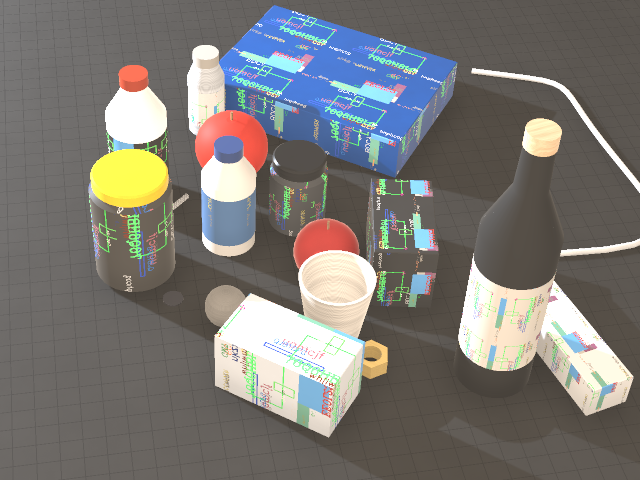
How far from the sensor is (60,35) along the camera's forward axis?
1617 mm

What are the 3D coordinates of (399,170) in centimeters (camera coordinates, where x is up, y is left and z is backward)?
(8.1, -9.3, -144.6)

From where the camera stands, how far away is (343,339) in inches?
45.41

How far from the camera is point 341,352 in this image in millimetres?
1141

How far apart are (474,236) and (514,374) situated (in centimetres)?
23.1

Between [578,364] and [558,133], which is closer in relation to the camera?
[558,133]

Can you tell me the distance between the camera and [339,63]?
1511 mm

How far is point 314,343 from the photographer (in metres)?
1.148

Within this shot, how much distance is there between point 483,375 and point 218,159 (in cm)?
34.3

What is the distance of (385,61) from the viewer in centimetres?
151.9

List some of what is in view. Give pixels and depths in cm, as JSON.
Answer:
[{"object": "ball", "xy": [223, 303], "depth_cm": 122.6}]

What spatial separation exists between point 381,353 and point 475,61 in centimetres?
54.9

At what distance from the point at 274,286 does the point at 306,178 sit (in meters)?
0.118

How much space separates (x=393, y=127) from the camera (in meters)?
1.424

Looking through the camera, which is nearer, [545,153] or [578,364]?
[545,153]

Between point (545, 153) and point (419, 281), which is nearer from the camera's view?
point (545, 153)

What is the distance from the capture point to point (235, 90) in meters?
1.467

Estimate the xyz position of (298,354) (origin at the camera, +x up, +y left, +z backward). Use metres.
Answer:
(-0.105, 0.020, -1.137)
